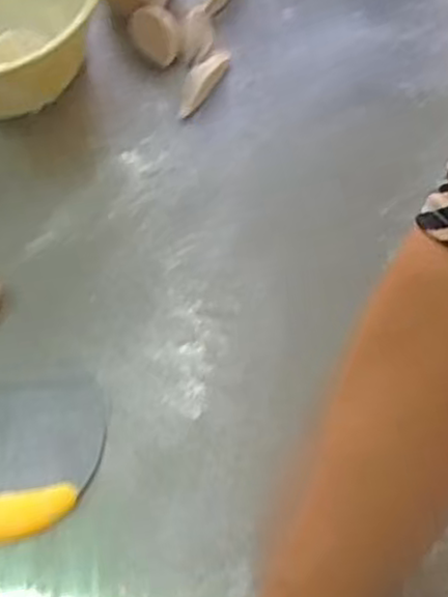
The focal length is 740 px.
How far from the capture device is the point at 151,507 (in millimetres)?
512

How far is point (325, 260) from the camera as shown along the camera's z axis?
23.34 inches

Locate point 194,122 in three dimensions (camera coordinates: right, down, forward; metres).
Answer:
(-0.025, -0.146, 0.642)

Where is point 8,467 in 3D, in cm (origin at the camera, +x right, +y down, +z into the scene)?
(-15.4, 12.1, 52.0)

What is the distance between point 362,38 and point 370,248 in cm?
20.8

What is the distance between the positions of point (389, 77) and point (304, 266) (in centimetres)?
20.3

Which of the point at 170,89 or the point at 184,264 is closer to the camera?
the point at 184,264

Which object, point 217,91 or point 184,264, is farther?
point 217,91

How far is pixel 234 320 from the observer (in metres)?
0.57

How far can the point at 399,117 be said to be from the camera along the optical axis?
65.4 centimetres

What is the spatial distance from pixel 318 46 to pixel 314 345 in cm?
28.1

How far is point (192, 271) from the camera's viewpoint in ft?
1.92

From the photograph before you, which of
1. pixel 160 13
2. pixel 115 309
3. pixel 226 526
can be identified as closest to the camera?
pixel 226 526

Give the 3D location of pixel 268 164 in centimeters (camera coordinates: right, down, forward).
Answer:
(3.6, -11.0, 63.1)

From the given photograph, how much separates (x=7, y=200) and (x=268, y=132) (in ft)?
0.73

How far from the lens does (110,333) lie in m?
0.56

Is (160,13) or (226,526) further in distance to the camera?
(160,13)

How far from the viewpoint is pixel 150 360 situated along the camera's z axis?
1.830 ft

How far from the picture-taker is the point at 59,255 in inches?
23.12

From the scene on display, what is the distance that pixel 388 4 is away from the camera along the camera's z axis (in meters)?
0.70

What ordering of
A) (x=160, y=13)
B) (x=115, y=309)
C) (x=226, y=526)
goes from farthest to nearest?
(x=160, y=13)
(x=115, y=309)
(x=226, y=526)

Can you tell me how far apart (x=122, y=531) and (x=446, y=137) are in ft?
1.36

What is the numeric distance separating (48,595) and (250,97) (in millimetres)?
431
